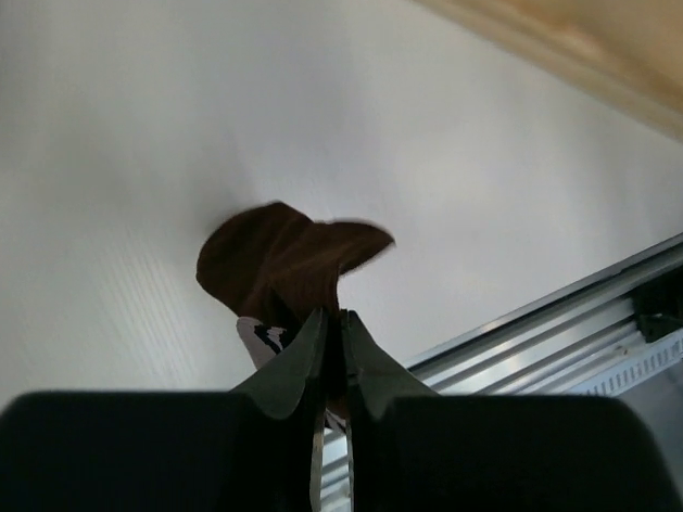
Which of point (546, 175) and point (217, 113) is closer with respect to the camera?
point (217, 113)

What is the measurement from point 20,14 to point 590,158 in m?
0.50

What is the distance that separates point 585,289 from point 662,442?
257 millimetres

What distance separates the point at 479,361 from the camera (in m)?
0.43

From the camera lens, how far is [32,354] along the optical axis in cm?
31.6

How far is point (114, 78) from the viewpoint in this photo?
305 millimetres

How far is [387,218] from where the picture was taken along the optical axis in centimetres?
38.1

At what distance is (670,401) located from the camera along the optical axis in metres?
0.53

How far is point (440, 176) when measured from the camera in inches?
15.34

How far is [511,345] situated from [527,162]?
0.19m

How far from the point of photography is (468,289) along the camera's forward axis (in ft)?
1.37

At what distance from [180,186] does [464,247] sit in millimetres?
260

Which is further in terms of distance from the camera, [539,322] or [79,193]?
[539,322]

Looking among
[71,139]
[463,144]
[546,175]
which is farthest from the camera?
[546,175]

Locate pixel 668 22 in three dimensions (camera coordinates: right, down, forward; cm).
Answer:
(33.4, -23.9, 43.0)

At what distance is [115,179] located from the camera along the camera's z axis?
1.033 feet

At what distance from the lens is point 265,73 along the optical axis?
0.33 meters

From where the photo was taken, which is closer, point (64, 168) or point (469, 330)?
point (64, 168)

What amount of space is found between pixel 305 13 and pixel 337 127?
0.09 meters

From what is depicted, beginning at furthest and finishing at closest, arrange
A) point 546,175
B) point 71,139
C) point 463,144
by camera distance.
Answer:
point 546,175, point 463,144, point 71,139

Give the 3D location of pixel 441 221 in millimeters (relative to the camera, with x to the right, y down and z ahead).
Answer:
(94, -32, 397)

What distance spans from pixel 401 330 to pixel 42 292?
0.30 m

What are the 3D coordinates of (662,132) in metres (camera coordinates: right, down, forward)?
(0.352, -0.135, 0.457)
